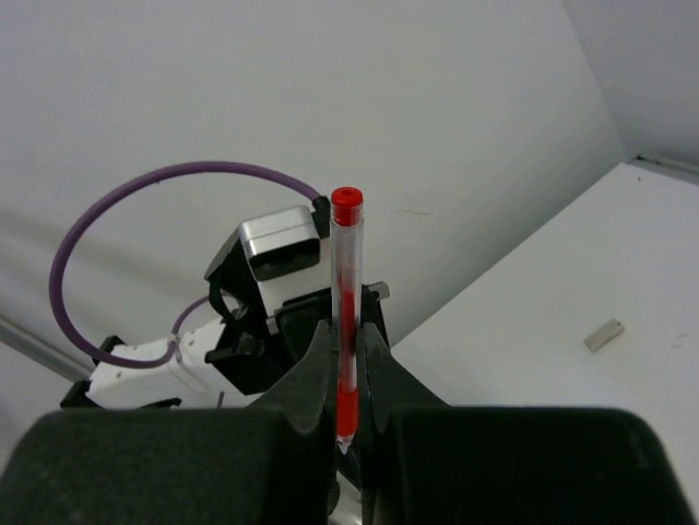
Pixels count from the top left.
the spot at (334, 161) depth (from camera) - 0.799m.
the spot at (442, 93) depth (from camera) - 0.788m.
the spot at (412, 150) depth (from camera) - 0.823m.
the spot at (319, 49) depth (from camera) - 0.713m.
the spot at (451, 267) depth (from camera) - 0.956m.
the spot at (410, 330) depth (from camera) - 1.006m.
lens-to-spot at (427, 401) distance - 0.081m.
